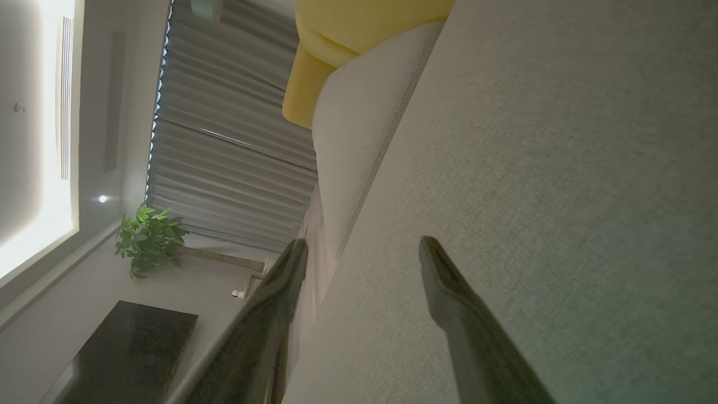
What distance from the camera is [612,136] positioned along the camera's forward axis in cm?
11.7

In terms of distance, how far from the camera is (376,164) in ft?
1.850

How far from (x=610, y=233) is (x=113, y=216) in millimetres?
4673

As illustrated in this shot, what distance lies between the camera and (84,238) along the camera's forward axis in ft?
9.779

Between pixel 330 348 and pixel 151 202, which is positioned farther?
pixel 151 202

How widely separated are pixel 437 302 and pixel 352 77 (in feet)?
3.443

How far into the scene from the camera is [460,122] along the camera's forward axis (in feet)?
0.733

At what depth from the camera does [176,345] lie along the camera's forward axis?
2.377 meters

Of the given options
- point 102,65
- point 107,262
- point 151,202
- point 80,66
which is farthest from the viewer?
point 151,202

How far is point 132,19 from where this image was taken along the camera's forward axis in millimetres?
2667

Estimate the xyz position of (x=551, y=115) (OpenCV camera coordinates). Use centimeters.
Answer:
(10.4, -5.9, 14.7)

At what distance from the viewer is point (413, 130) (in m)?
0.306

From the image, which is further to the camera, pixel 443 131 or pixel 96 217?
pixel 96 217

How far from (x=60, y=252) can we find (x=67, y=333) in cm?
98.3

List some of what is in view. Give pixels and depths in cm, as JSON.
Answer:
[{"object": "dark table", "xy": [129, 354], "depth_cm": 215.3}, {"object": "plant", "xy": [148, 238], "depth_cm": 293.1}]

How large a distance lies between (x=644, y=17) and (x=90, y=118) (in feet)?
12.313

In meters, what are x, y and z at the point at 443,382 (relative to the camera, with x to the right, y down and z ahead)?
(0.051, 0.096, 0.166)

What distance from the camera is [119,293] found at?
264.0cm
